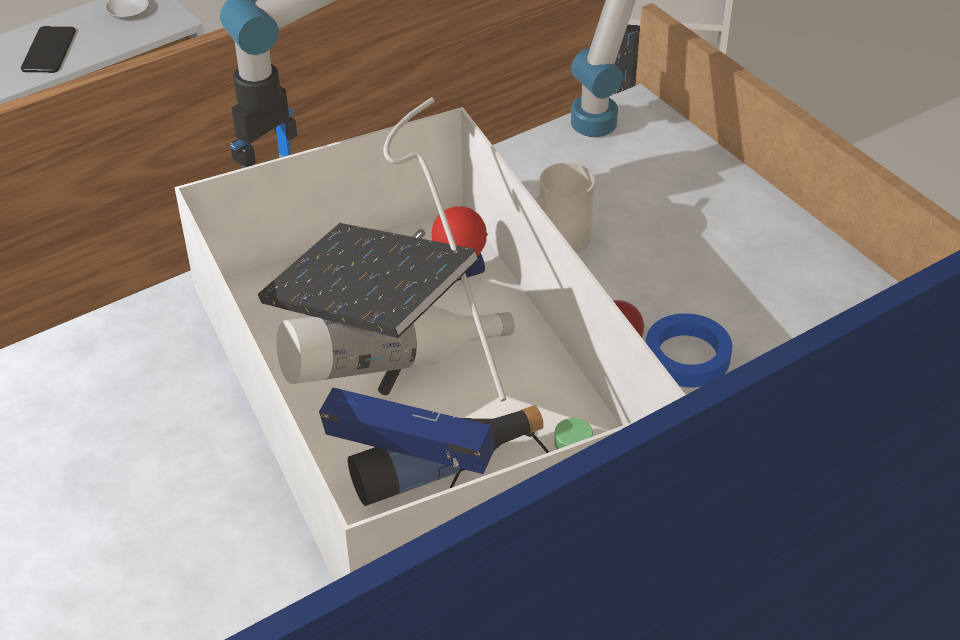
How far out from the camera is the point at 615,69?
6.955 feet

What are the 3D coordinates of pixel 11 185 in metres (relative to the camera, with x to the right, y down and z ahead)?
(-0.608, -0.174, 1.889)

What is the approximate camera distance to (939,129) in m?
3.732

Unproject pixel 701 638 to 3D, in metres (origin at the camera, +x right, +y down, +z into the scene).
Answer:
(0.207, 0.298, 1.363)

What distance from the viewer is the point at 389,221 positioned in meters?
2.031

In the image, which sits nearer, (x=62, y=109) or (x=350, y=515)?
(x=350, y=515)

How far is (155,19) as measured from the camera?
9.919ft

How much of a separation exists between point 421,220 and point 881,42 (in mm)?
2387

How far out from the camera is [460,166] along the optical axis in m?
2.022

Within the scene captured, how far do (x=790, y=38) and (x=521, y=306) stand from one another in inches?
94.15

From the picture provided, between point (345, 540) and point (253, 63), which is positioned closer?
point (345, 540)

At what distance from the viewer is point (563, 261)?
1778 mm

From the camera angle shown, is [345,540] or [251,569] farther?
[251,569]

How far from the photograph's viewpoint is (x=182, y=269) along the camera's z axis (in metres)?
2.141

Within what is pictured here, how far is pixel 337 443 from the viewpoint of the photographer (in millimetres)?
1752

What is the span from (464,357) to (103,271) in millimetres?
564

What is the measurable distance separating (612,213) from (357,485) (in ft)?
2.010

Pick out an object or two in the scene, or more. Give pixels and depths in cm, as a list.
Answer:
- box (408, 430): 162.0 cm
